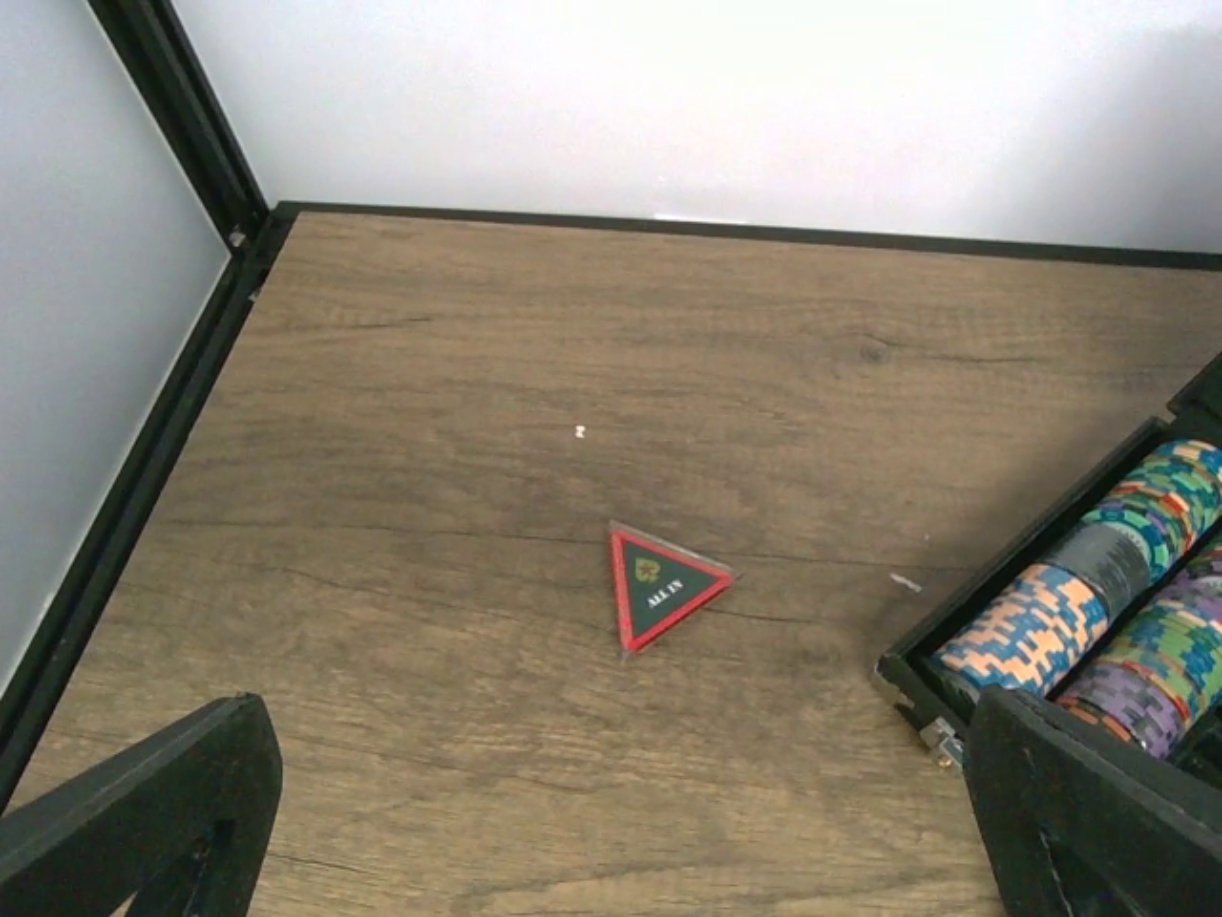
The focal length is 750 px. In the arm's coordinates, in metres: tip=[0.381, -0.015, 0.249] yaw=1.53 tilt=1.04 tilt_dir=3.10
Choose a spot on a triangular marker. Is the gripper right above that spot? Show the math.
Triangular marker: pixel (663, 581)
Spot straight below the gripper: (625, 898)
Error right in the picture ≈ 0.019 m
Error up in the picture ≈ 0.131 m
Picture right, in the arm's axes = (cos(yaw), sin(yaw)) = (cos(1.53), sin(1.53)) = (0.041, 0.999)
Picture up, in the arm's axes = (-sin(yaw), cos(yaw)) = (-0.999, 0.041)
Move = error right × picture right + error up × picture up = 0.019 × (0.041, 0.999) + 0.131 × (-0.999, 0.041) = (-0.130, 0.024) m
New position = tip + move = (0.381, -0.015) + (-0.130, 0.024) = (0.251, 0.009) m
Distance to move = √((-0.130)² + 0.024²) = 0.132 m
Lined up (within 0.02 m)? 0.132 ≥ 0.02, so no
